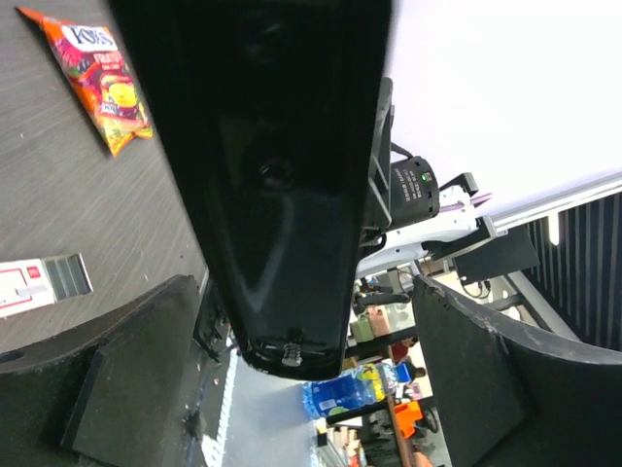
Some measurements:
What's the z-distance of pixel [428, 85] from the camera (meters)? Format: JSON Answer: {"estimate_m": 0.74}
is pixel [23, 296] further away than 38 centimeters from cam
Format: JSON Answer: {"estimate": false}
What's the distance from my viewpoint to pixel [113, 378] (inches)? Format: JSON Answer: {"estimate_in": 3}
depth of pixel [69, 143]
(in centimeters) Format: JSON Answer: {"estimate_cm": 41}
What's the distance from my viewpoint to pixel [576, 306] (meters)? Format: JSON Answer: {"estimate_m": 3.78}
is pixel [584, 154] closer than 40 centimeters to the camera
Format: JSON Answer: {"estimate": false}
